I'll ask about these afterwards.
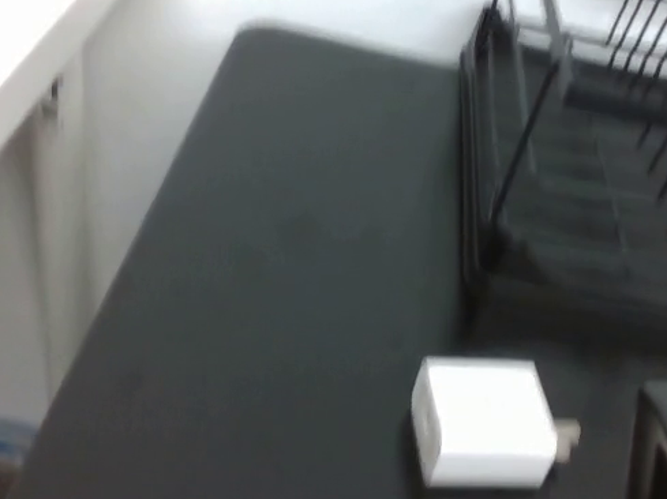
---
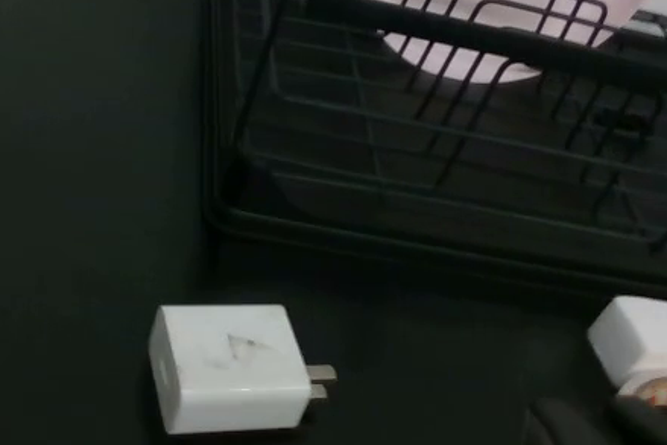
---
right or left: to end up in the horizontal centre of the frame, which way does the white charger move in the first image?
left
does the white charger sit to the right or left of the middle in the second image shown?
left
